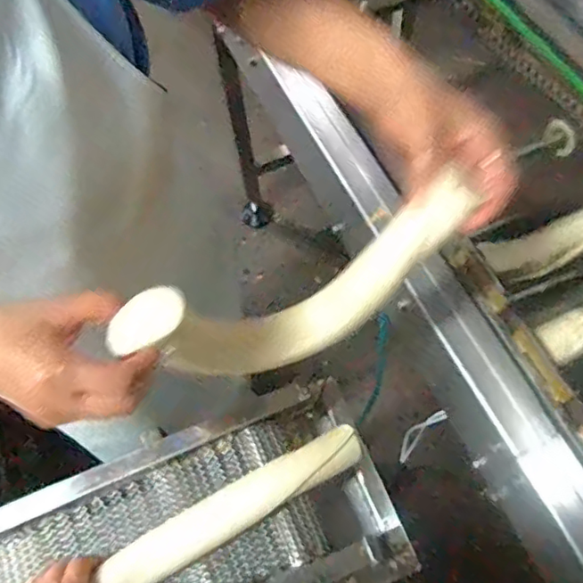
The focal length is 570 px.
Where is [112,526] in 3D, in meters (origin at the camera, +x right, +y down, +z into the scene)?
(-0.198, 0.261, 0.632)

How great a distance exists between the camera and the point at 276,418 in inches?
26.48

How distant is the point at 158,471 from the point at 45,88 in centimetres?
42.4

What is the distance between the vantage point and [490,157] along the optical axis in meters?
0.425

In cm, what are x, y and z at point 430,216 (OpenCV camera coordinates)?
(10.0, -5.4, 41.4)

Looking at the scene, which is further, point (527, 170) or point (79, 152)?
point (527, 170)

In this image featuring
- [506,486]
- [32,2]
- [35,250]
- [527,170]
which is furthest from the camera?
[527,170]

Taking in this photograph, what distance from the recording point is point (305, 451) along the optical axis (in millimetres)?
625

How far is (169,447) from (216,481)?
6.8 centimetres

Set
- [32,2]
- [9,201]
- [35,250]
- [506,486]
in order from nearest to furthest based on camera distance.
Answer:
[32,2] → [9,201] → [35,250] → [506,486]

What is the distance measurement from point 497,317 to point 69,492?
509 mm

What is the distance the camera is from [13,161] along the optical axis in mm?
439

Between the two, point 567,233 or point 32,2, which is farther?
point 567,233

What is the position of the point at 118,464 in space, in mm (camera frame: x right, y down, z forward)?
(-198, 198, 651)

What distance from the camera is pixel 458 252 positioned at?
650mm

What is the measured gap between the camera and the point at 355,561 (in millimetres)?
614

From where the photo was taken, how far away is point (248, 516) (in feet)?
1.963

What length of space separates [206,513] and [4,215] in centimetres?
34.8

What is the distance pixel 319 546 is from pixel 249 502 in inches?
3.63

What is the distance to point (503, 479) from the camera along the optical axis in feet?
2.213

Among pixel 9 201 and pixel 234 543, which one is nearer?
pixel 9 201

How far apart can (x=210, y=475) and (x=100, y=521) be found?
13.0 centimetres

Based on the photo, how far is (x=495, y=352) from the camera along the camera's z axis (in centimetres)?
61.7
